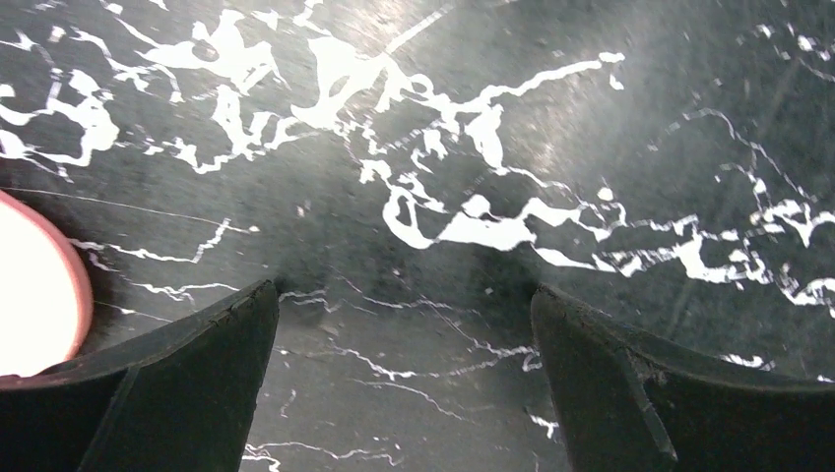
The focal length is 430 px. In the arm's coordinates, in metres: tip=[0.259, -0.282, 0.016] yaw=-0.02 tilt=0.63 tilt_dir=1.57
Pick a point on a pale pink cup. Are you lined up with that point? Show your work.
Pale pink cup: pixel (44, 282)
Going straight down, the gripper lands at: (403, 288)
Error right in the image ≈ -0.125 m
Error up in the image ≈ 0.003 m
Image right, in the arm's axes = (cos(yaw), sin(yaw)) = (cos(-0.02), sin(-0.02)) = (1.000, -0.020)
Image up, in the arm's axes = (-sin(yaw), cos(yaw)) = (0.020, 1.000)
Move = error right · image right + error up · image up = -0.125 · (1.000, -0.020) + 0.003 · (0.020, 1.000) = (-0.125, 0.005) m
Goal = tip + move = (0.259, -0.282) + (-0.125, 0.005) = (0.134, -0.277) m
Length of the move = √((-0.125)² + 0.005²) = 0.125 m
Lined up (within 0.02 m)? 0.125 ≥ 0.02, so no
